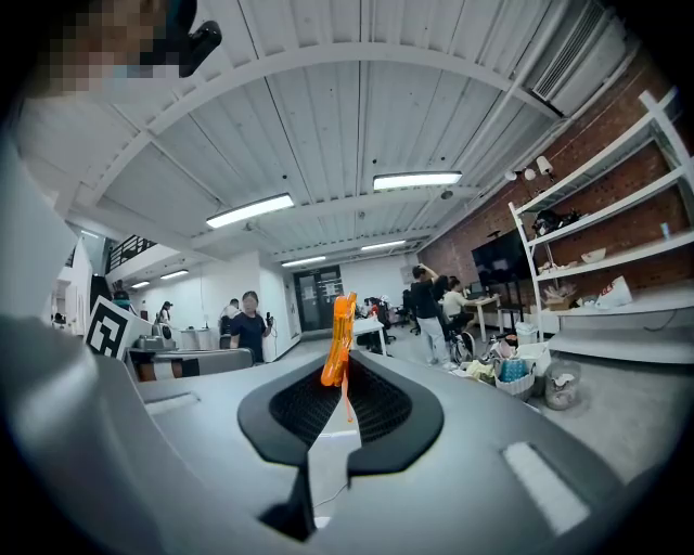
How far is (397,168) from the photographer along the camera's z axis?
2004 millimetres

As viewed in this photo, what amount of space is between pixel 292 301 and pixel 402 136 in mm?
5194

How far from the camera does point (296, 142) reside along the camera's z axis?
1.398m

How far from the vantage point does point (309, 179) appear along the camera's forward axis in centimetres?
199.3

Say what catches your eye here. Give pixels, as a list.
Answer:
- star stick (337, 340)

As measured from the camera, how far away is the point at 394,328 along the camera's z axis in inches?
193.11

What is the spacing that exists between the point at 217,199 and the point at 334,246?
3.036 meters

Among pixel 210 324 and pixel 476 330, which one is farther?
pixel 210 324

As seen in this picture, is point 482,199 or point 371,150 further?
point 482,199

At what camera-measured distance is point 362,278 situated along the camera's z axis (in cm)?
532.1

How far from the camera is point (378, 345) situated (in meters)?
2.976

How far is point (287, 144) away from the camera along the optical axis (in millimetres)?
1400

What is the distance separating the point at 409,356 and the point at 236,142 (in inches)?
154.89

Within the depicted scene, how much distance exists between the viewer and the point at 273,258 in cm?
453.0

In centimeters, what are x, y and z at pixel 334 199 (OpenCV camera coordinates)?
(-20.7, -118.5, 253.3)

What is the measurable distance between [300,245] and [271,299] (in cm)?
166.9

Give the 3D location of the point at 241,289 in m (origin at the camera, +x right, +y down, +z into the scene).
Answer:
(-2.639, 0.436, 3.653)

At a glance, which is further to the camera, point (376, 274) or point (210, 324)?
point (376, 274)
